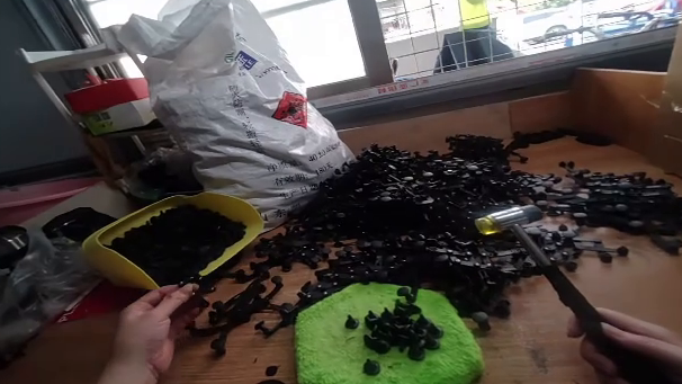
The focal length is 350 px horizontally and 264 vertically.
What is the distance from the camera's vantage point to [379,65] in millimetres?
876

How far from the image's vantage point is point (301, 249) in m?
0.613

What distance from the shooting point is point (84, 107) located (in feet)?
2.355

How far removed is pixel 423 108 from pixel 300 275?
2.212 feet

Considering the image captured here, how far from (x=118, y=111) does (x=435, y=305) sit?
785 millimetres

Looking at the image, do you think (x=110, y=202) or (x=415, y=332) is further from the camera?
(x=110, y=202)

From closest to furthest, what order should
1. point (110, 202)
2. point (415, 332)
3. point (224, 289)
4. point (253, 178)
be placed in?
point (415, 332) → point (224, 289) → point (253, 178) → point (110, 202)

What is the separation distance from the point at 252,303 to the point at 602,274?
0.454 metres

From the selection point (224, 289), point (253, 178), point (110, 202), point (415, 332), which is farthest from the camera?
point (110, 202)

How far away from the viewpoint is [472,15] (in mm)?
1386

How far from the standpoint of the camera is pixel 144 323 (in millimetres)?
354

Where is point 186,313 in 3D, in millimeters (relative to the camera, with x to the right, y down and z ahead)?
(-188, 193, 419)

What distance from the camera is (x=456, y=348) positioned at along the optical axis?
36.8cm

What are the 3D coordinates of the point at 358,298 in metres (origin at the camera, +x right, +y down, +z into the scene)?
(0.019, 0.174, 0.457)

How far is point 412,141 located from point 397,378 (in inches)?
30.16

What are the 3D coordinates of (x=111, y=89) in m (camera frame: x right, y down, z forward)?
(-0.507, -0.299, 0.709)

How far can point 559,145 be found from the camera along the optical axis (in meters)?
0.920

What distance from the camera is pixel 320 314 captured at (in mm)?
440

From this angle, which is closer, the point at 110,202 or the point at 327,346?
the point at 327,346

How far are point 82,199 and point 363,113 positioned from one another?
752 mm

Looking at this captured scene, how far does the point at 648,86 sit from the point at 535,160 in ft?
0.836

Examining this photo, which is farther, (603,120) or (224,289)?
(603,120)

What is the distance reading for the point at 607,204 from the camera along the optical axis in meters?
0.555
